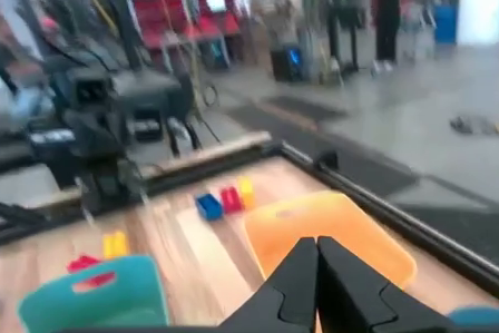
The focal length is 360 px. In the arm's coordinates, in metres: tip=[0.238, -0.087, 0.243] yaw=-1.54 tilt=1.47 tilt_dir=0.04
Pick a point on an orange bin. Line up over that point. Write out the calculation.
Orange bin: pixel (320, 213)
Where the gripper would land: below the image
Gap right in the image: about 0.014 m
Gap up in the image: about 0.348 m
Image right, in the arm's axes = (cos(yaw), sin(yaw)) = (cos(-1.54), sin(-1.54)) = (0.031, -1.000)
Image up, in the arm's axes = (-sin(yaw), cos(yaw)) = (1.000, 0.031)
Move = gap right * image right + gap up * image up = 0.014 * (0.031, -1.000) + 0.348 * (1.000, 0.031) = (0.348, -0.003) m
Goal = tip + move = (0.238, -0.087) + (0.348, -0.003) = (0.586, -0.090) m
Length of the move = sqrt(0.348^2 + (-0.003)^2) = 0.348 m
Lined up before moving (within 0.02 m)? 0.348 >= 0.02, so no
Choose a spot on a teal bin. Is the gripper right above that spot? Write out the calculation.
Teal bin: pixel (125, 304)
Where the gripper would land: below the image
Gap right in the image: about -0.239 m
Gap up in the image: about 0.241 m
Image right, in the arm's axes = (cos(yaw), sin(yaw)) = (cos(-1.54), sin(-1.54)) = (0.031, -1.000)
Image up, in the arm's axes = (-sin(yaw), cos(yaw)) = (1.000, 0.031)
Move = gap right * image right + gap up * image up = -0.239 * (0.031, -1.000) + 0.241 * (1.000, 0.031) = (0.234, 0.246) m
Goal = tip + move = (0.238, -0.087) + (0.234, 0.246) = (0.472, 0.159) m
Length of the move = sqrt(0.234^2 + 0.246^2) = 0.340 m
Lined up (within 0.02 m)? 0.340 >= 0.02, so no
